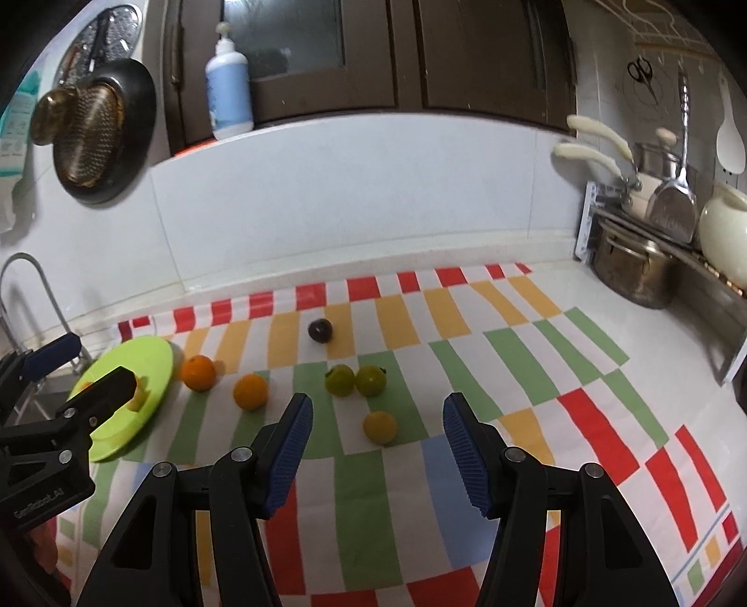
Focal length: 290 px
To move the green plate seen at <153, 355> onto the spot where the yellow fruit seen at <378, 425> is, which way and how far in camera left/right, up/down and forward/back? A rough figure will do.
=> 12 inches to the right / 1 inch down / 4 inches back
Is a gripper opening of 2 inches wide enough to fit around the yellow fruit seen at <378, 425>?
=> yep
